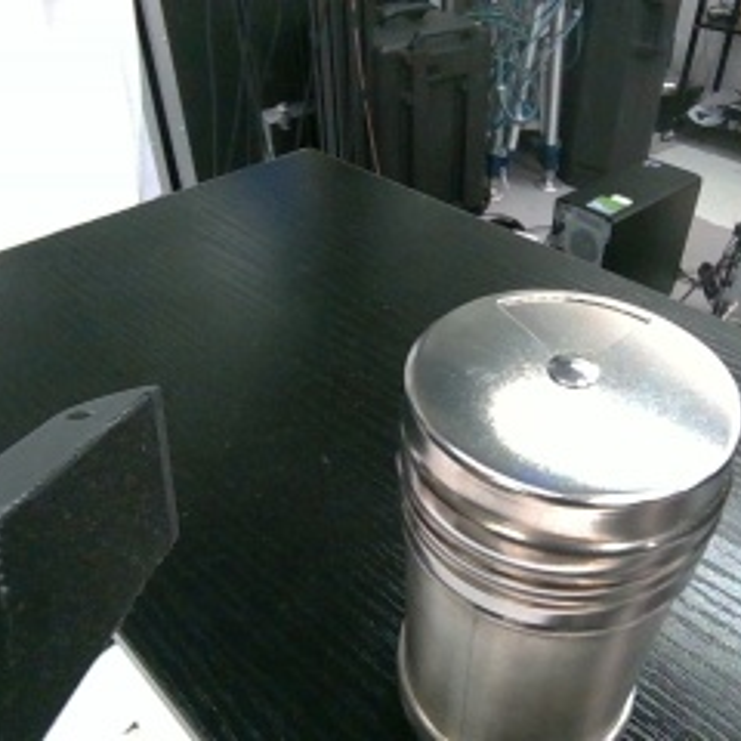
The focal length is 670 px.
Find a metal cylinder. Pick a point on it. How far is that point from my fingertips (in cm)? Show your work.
Where the fingertips would meet: pixel (487, 420), depth ≈ 11.2 cm
Metal cylinder: pixel (572, 409), depth ≈ 7.6 cm
Ahead = object depth − fingertip depth = 7.6 − 11.2 = -3.6 cm
Right of the fingertips ≈ 0.7 cm
Down from the fingertips ≈ -0.4 cm
Straight-line distance = √(ahead² + right² + down²) = √((-3.6)² + 0.7² + (-0.4)²) = 3.7 cm
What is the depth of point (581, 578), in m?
0.074
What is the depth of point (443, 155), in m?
1.983
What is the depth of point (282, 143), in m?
2.015
